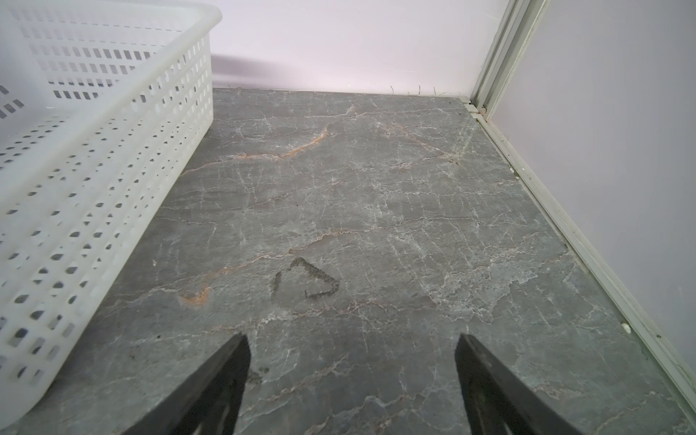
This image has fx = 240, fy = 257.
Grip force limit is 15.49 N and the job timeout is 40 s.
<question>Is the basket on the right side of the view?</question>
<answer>No, it's on the left.</answer>
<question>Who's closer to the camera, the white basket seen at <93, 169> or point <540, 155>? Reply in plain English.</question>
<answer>Of point <540, 155> and the white basket seen at <93, 169>, the one nearer the lens is the white basket seen at <93, 169>.</answer>
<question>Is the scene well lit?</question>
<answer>Yes, the scene is brightly and fairly evenly lit.</answer>
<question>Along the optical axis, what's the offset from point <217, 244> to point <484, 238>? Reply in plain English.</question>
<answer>The depth of point <484, 238> minus the depth of point <217, 244> comes out to 1.2 inches.</answer>
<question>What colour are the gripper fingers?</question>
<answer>The gripper fingers are black.</answer>
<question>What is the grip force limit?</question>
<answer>The grip force limit is 15.49 N.</answer>
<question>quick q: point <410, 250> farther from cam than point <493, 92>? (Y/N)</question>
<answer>N.</answer>
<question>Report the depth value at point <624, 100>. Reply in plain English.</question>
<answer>Point <624, 100> has a depth from the camera of 9.4 inches.</answer>
